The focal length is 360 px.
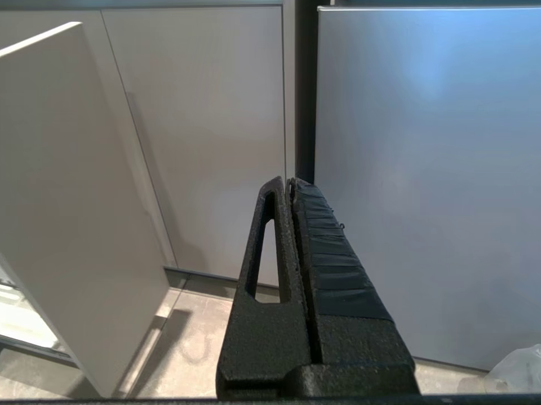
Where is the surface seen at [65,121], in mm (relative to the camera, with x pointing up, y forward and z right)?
(125, 543, -317)

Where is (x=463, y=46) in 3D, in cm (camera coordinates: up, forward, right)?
(18.4, 42.9, 22.6)

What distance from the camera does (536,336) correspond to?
69.8 centimetres

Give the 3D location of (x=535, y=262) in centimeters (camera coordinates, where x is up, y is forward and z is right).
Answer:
(-9.7, 59.3, 42.8)

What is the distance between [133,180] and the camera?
0.740 m

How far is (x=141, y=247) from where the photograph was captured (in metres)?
0.792

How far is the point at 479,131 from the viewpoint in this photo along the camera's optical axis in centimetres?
48.6

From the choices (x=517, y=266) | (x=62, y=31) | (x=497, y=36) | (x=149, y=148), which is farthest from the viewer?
(x=149, y=148)

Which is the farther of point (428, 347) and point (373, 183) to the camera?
point (428, 347)

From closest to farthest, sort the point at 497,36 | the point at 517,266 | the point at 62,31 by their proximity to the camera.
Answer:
the point at 497,36 < the point at 62,31 < the point at 517,266

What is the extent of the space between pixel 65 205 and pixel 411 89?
539 mm

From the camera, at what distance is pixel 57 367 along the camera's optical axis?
871mm

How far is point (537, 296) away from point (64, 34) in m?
0.880

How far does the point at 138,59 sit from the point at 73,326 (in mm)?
477

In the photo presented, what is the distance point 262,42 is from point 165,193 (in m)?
0.409

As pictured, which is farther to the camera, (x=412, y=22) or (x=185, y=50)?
(x=185, y=50)

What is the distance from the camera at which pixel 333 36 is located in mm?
457

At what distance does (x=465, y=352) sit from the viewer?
0.785 metres

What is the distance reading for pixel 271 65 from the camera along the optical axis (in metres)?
0.574

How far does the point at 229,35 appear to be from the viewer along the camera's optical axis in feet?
1.836

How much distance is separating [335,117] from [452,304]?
1.456 feet

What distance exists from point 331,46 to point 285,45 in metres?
0.108

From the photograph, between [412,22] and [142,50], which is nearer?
[412,22]
